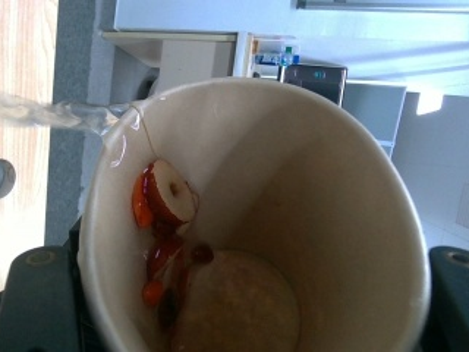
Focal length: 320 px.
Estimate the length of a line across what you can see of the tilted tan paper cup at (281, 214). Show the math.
True size ≈ 7.4 cm
Edges: (84, 214), (415, 214)
Size in the image = 415 - 84 = 331 px
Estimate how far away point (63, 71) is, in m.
1.32
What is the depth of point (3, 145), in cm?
38.8
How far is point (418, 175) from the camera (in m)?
2.48
